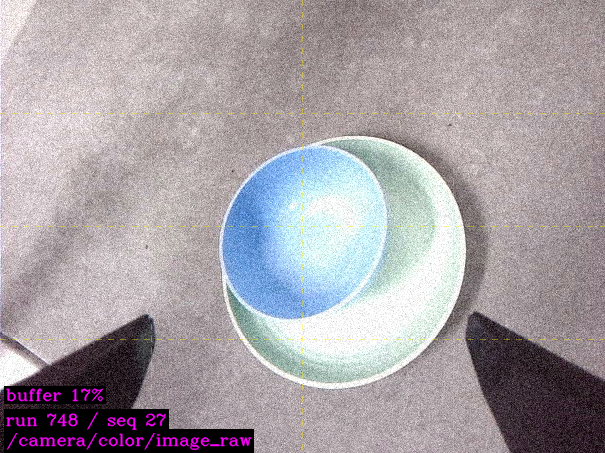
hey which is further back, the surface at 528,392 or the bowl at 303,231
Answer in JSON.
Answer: {"answer": "bowl at 303,231"}
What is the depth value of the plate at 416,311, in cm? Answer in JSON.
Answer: {"answer_cm": 31.3}
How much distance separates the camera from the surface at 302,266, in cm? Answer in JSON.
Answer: {"answer_cm": 36.1}
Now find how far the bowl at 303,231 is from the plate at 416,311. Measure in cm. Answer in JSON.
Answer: {"answer_cm": 11.8}
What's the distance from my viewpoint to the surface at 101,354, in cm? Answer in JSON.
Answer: {"answer_cm": 9.7}
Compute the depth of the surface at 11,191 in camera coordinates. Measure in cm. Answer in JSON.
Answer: {"answer_cm": 58.1}
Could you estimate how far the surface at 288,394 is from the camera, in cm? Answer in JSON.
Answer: {"answer_cm": 33.8}
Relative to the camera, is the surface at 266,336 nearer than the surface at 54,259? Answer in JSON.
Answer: {"answer": true}
